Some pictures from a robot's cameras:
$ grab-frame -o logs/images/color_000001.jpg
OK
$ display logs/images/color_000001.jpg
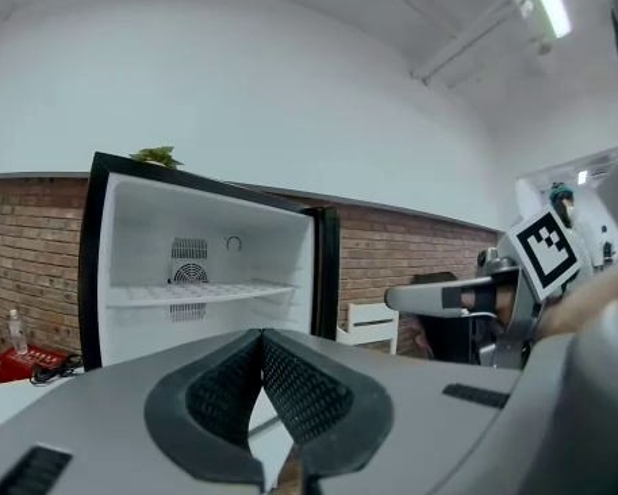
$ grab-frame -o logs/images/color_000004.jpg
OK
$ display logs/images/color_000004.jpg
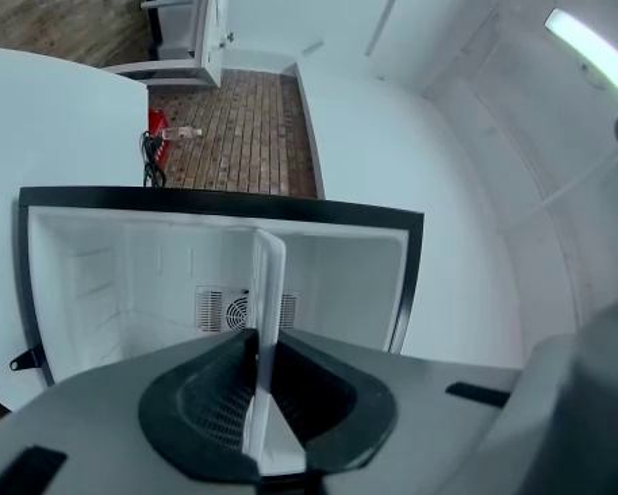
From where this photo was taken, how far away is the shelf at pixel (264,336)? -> 0.10 m
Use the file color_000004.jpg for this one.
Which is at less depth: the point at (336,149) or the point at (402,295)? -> The point at (402,295)
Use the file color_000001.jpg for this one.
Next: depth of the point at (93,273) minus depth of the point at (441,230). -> -1.57 m
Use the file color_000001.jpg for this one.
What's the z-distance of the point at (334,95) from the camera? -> 1.10 m
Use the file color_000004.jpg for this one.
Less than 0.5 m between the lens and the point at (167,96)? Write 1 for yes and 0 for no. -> 0
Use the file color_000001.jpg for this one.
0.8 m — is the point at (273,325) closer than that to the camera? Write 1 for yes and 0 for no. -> 1
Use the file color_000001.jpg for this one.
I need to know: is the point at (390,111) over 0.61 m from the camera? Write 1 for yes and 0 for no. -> 1
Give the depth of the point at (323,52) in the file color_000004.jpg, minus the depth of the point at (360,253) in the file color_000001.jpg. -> 0.28 m
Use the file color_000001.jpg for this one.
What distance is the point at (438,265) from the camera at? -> 1.66 m
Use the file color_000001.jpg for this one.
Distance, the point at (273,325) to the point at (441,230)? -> 1.77 m
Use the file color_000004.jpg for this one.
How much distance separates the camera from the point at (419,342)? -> 0.92 m
